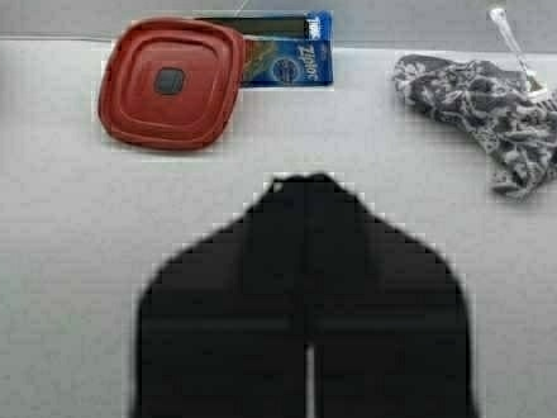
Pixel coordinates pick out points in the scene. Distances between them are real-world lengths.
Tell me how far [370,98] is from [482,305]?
0.917 ft

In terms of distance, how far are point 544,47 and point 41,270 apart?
549 mm

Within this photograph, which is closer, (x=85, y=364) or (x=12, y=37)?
(x=85, y=364)

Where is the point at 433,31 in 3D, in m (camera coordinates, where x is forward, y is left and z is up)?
(0.851, -0.165, 0.190)

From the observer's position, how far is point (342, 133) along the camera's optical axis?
78.4 centimetres

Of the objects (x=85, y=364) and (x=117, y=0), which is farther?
(x=117, y=0)

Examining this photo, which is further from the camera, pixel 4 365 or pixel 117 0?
pixel 117 0

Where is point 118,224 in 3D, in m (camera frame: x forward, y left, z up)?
(0.723, 0.139, -0.013)

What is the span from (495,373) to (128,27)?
50.1 centimetres

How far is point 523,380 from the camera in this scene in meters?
0.571

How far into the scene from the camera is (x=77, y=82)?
0.885m

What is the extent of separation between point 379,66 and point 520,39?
0.154 m

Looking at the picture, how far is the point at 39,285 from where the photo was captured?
0.681m

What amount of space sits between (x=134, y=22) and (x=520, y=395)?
1.931 feet

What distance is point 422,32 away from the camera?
85.5 cm

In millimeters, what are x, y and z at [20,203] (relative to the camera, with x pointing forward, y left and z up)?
(756, 232, 6)

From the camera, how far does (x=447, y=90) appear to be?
0.746 m

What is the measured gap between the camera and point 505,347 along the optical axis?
592 millimetres

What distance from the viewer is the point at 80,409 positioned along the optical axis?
0.593m

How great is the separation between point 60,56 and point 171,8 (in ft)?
0.462

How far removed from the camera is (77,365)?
0.621 metres
